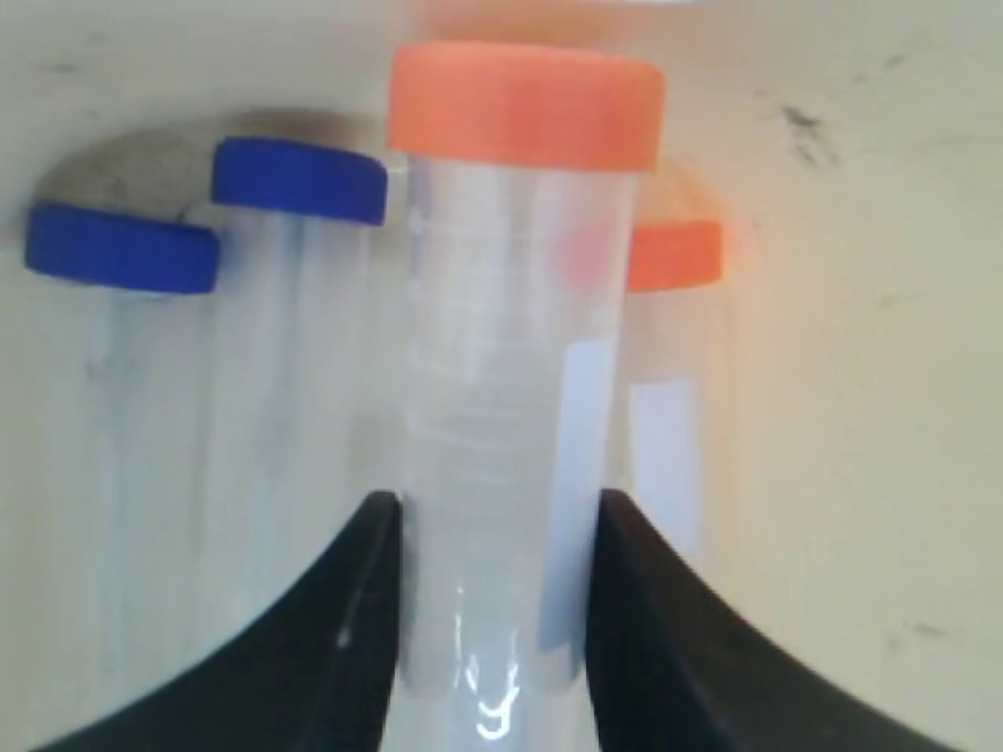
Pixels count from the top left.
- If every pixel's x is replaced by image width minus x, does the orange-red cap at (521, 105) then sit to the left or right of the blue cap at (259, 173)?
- left
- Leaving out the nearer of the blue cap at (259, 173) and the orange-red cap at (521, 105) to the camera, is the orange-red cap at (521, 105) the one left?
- no
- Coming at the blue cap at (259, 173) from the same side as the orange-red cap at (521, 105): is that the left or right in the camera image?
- right
